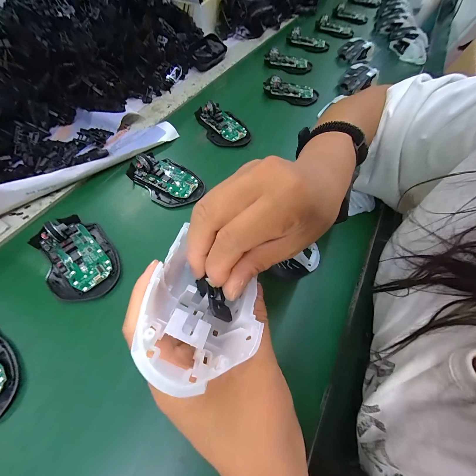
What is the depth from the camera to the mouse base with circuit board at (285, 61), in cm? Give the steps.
Edges: (265, 54), (310, 71)
Actual span parallel to the image plane ≈ 11.7 cm
Apparent span = sqrt((310 - 265)^2 + (71 - 54)^2) = 48 px
Focal length ≈ 220 px
Distance = focal length * actual span / apparent span = 220 * 11.7 / 48 = 53.6 cm
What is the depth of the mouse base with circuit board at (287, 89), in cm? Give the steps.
Edges: (263, 82), (316, 101)
Actual span parallel to the image plane ≈ 12.0 cm
Apparent span = sqrt((316 - 263)^2 + (101 - 82)^2) = 56 px
Distance = focal length * actual span / apparent span = 220 * 12.0 / 56 = 47.1 cm
